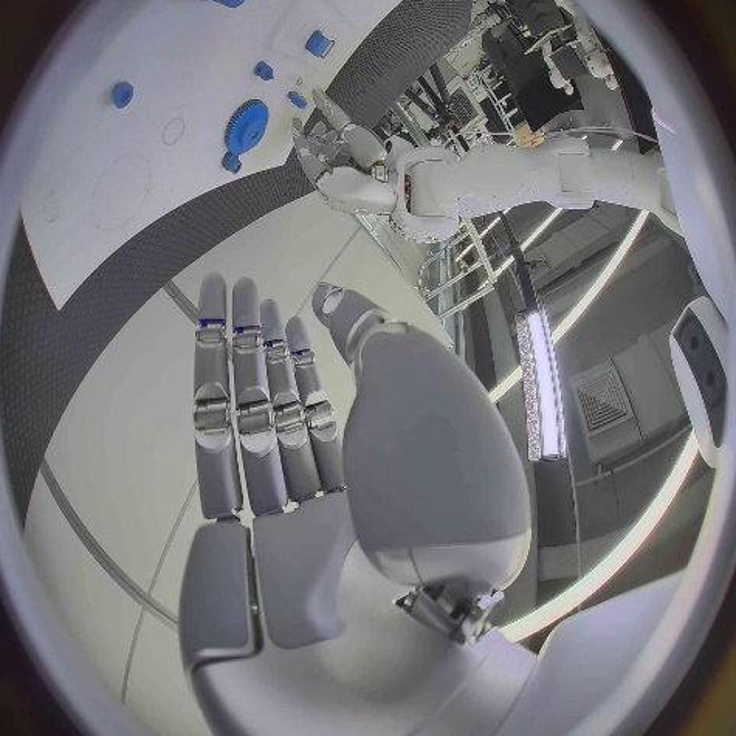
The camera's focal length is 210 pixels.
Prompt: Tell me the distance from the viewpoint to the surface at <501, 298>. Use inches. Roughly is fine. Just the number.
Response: 101

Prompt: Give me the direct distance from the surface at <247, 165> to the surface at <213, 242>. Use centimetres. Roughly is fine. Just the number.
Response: 13

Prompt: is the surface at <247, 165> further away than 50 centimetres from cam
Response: no

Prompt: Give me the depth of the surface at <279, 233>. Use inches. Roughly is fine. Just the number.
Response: 39

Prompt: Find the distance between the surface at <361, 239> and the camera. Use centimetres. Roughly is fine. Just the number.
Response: 120

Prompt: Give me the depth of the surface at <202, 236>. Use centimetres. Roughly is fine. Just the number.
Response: 24

